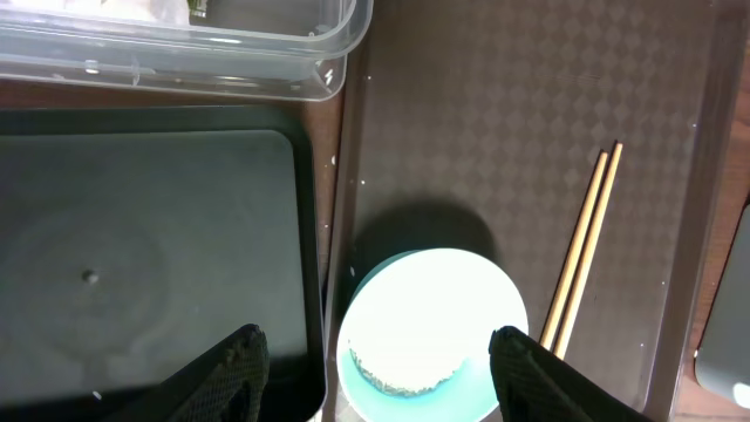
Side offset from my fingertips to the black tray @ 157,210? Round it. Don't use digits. Left thirteen centimetres.
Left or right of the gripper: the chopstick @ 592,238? Right.
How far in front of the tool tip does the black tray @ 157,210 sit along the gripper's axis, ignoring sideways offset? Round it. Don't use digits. Thirteen centimetres.
